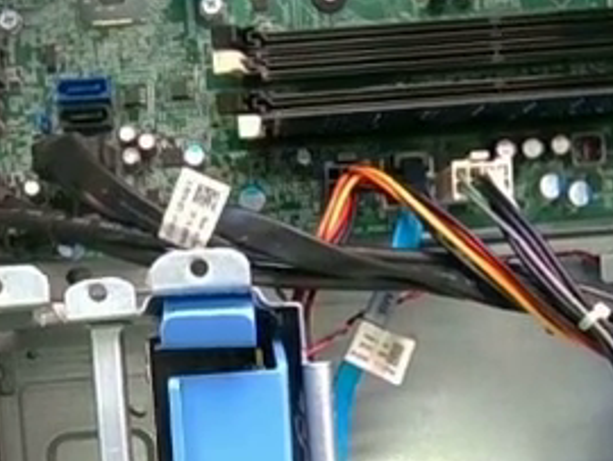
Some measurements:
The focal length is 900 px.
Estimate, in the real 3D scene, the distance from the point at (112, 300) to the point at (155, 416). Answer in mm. 22
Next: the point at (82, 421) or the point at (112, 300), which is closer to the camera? point at (112, 300)
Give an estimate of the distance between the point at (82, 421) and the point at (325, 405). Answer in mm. 163
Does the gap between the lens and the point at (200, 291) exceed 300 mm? No
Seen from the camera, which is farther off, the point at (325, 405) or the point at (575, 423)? point at (575, 423)
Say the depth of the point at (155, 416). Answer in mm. 158
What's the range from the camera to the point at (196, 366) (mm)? 158
